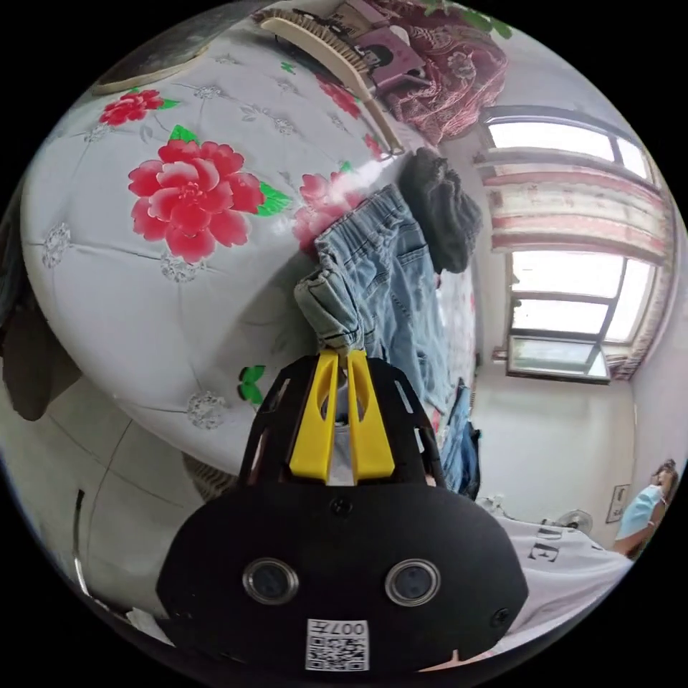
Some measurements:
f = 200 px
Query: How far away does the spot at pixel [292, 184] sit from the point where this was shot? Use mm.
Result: Roughly 189 millimeters.
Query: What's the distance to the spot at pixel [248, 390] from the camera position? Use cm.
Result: Roughly 17.1 centimeters.
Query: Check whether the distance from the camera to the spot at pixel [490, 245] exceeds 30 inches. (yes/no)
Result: Yes.
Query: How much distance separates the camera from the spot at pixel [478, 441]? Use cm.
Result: Roughly 127.4 centimeters.
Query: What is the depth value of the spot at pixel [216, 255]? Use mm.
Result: Roughly 141 millimeters.
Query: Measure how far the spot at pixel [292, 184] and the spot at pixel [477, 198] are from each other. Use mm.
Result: Roughly 1809 millimeters.
